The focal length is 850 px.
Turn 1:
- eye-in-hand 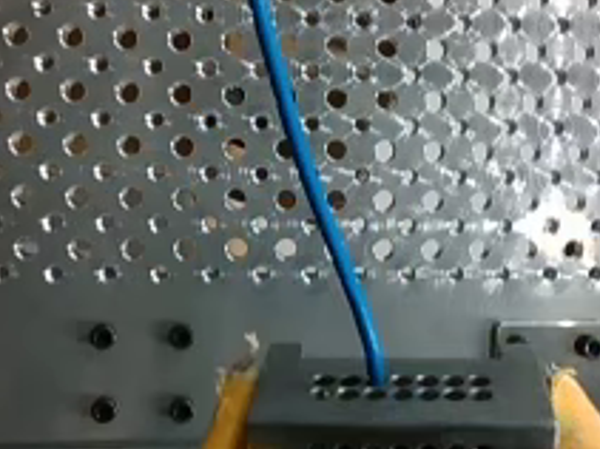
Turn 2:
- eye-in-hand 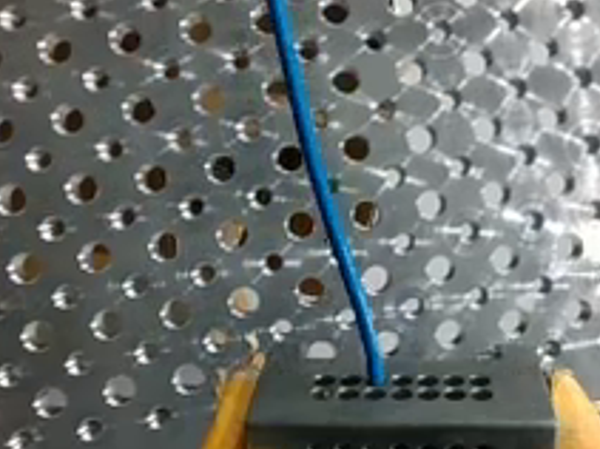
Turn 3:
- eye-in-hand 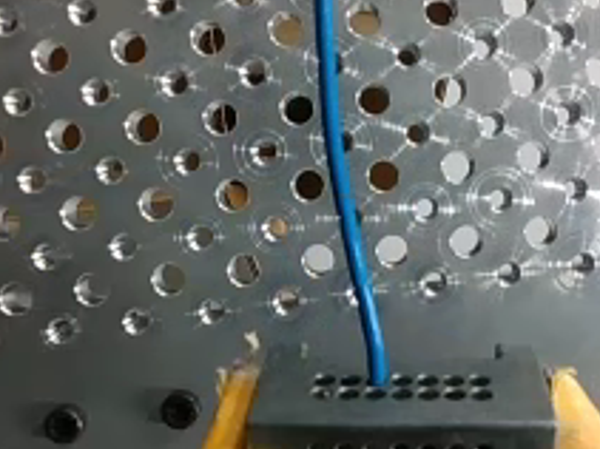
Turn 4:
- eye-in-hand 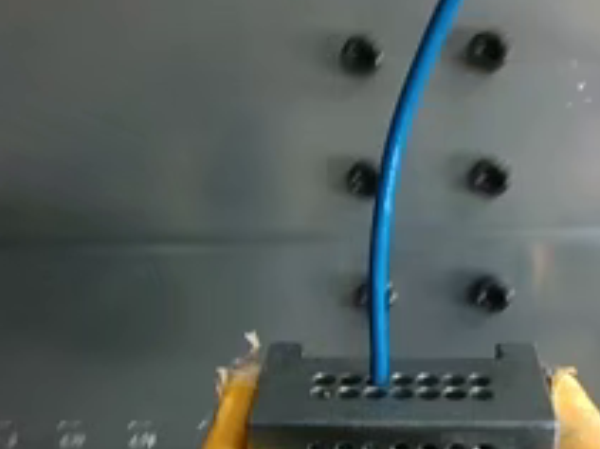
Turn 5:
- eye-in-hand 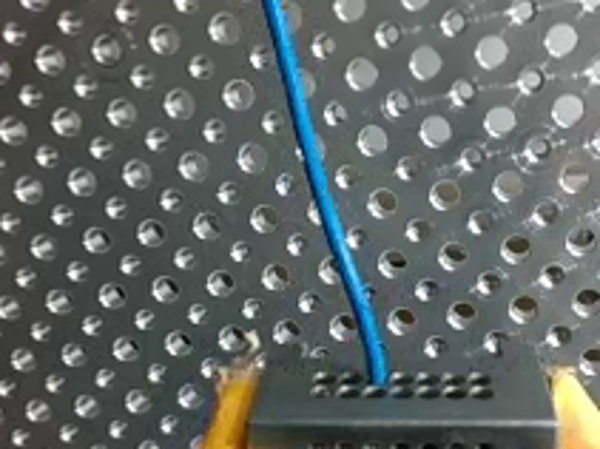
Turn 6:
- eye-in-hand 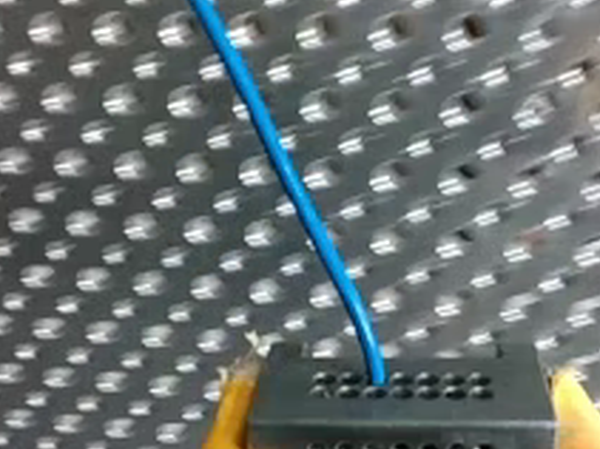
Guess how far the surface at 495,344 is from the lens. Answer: Approximately 26.0 centimeters
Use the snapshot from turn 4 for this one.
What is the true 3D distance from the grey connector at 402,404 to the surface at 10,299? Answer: Approximately 15.7 centimeters
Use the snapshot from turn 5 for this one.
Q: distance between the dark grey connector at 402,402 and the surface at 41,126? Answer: Approximately 21.6 centimeters
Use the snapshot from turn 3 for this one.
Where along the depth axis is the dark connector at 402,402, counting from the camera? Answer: Approximately 11.3 centimeters
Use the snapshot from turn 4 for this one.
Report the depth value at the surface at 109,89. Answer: Approximately 22.6 centimeters
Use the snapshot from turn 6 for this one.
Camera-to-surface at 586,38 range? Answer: Approximately 21.8 centimeters
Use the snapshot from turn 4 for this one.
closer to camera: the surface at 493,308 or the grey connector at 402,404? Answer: The grey connector at 402,404
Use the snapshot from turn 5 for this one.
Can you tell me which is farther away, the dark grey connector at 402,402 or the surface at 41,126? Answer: The surface at 41,126
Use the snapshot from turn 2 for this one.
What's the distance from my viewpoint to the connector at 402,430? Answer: Approximately 10.7 centimeters
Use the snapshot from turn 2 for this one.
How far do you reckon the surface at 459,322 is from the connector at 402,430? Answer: Approximately 15.3 centimeters
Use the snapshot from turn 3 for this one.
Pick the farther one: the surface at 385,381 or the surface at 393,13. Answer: The surface at 393,13
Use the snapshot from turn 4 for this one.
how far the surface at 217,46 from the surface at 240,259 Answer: Approximately 5.4 centimeters
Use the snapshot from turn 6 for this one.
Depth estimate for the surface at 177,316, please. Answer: Approximately 29.0 centimeters
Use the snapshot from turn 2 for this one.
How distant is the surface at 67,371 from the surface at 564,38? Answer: Approximately 17.7 centimeters
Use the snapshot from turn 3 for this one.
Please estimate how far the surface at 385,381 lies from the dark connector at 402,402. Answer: Approximately 0.6 centimeters
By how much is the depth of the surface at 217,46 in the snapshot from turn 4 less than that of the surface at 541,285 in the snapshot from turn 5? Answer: 4.5 centimeters
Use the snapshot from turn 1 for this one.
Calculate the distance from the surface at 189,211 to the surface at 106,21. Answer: Approximately 7.7 centimeters
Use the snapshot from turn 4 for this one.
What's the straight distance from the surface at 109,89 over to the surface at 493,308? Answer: Approximately 11.2 centimeters
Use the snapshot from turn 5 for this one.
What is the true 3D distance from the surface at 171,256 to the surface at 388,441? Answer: Approximately 19.4 centimeters
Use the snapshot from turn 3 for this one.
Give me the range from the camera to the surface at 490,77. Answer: Approximately 22.2 centimeters
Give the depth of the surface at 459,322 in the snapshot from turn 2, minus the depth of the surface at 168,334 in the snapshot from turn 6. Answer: -4.0 centimeters
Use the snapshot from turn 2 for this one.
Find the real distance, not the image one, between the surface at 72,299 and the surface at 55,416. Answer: Approximately 3.5 centimeters
